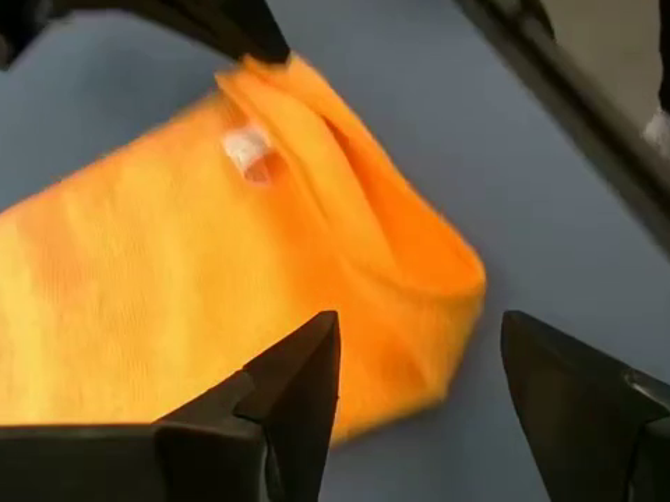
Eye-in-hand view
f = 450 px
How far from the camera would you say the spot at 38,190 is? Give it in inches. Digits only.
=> 9.0
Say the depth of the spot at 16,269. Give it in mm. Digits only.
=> 209
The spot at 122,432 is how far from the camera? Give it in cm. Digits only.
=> 3.7
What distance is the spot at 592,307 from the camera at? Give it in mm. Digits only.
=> 124
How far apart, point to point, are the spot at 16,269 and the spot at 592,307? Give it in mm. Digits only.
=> 229
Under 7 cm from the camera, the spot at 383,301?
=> Nope
